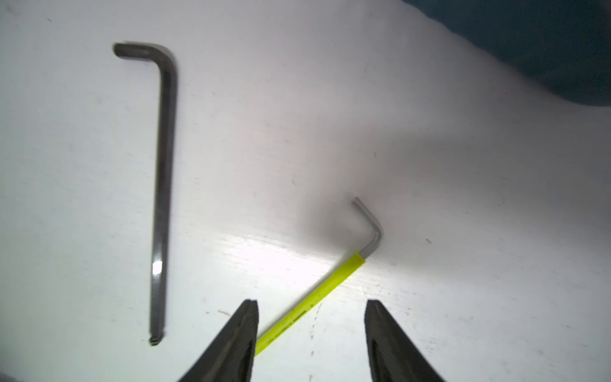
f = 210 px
Question: In gripper-forward terms, how far away is the black hex key located at (164, 185) from the tips?
Answer: 72 mm

Question: gripper to the black hex key located at (164, 185): go left or go right?
Answer: left

Question: What's the image-vertical offset of the black hex key located at (164, 185) from the gripper's line in the wrist camera?
Answer: up by 24 mm

